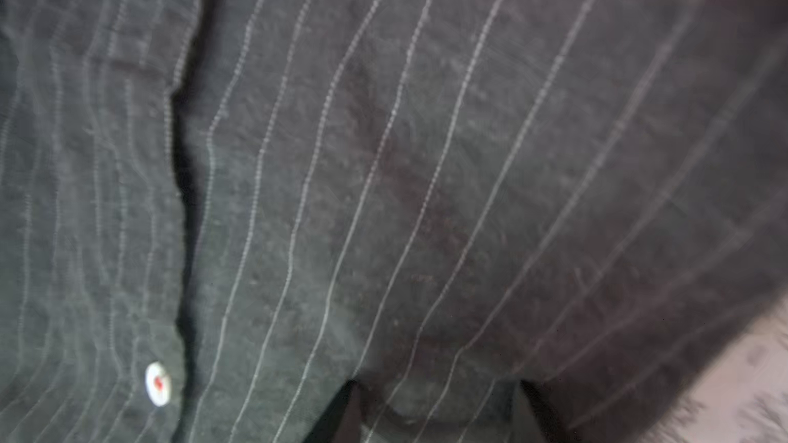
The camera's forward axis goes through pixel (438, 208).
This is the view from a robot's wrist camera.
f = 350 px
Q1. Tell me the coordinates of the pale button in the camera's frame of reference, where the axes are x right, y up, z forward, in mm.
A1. [-99, -57, 122]

